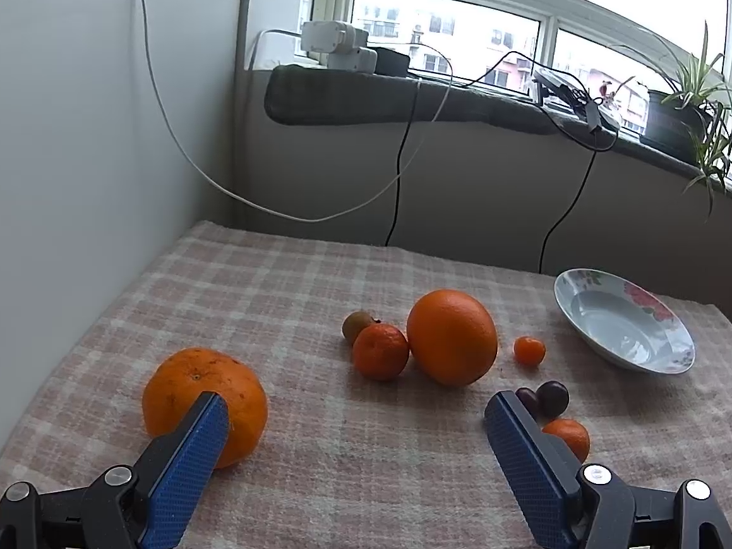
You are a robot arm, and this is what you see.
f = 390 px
1. Name the smaller of the two real objects: the big orange located at <451, 331> or the small orange located at <381, 352>.
the small orange
2. Considering the location of the big orange located at <451, 331>, what displacement along the camera's left/right, up/down and forward/back would the small orange located at <381, 352> need to reach it?
right 4.6 cm, then up 1.5 cm, then back 1.4 cm
